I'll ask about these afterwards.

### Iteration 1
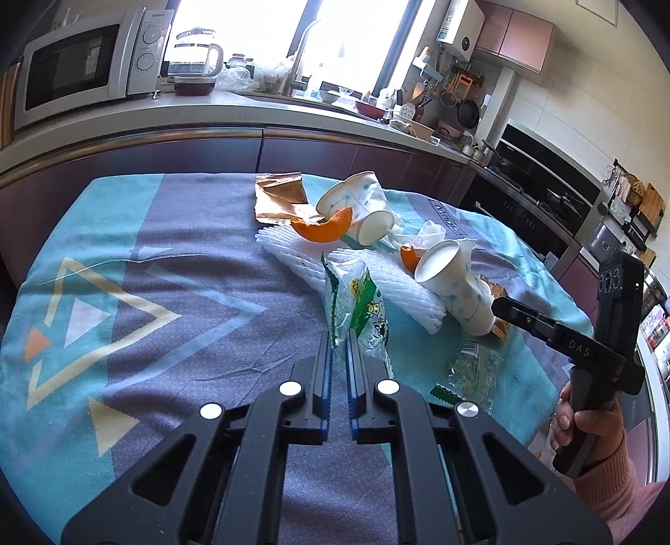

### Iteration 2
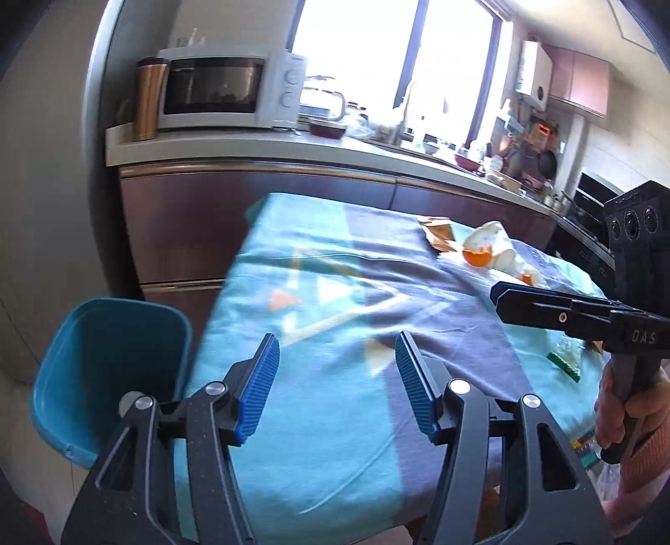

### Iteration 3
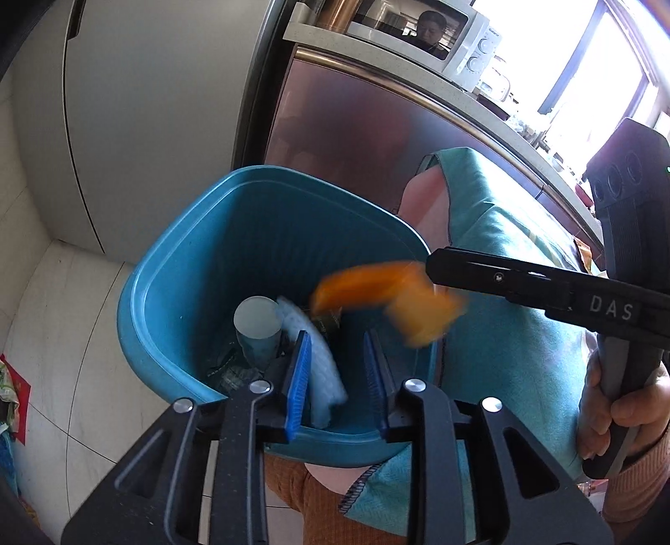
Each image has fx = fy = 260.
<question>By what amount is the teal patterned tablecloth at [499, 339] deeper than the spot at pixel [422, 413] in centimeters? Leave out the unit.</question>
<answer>6.0</answer>
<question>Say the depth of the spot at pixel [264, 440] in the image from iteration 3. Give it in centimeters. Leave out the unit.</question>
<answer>6.3</answer>
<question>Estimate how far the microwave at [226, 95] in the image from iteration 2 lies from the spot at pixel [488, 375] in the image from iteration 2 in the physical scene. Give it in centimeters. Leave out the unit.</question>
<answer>79.2</answer>
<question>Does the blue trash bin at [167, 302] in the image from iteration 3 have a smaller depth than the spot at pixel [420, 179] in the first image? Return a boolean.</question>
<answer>true</answer>
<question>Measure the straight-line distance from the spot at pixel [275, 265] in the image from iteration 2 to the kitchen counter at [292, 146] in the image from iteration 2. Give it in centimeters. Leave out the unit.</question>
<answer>38.4</answer>
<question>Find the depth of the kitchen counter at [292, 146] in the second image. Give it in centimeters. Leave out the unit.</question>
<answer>52.8</answer>
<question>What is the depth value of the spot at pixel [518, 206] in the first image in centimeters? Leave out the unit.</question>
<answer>126.7</answer>
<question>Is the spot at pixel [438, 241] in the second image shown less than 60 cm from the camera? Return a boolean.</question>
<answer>true</answer>
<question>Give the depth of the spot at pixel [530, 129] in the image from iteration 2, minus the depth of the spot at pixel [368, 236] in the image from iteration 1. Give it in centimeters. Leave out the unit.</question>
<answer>116.8</answer>
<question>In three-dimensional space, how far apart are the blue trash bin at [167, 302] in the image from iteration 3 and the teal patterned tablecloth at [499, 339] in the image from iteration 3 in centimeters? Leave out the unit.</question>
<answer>21.5</answer>
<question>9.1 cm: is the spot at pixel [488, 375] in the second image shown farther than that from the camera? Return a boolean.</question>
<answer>true</answer>
